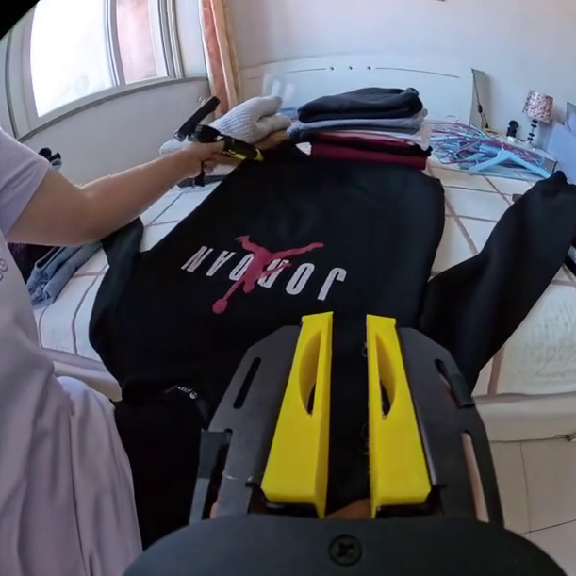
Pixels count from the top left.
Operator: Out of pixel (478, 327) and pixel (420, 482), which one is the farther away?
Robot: pixel (478, 327)
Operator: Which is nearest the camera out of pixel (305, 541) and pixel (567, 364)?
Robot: pixel (305, 541)
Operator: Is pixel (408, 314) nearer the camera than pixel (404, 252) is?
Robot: yes
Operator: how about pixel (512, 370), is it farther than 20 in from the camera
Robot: no
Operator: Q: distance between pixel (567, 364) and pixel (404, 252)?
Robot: about 10.5 in
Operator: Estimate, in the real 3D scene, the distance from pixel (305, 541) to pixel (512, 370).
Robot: about 12.5 in
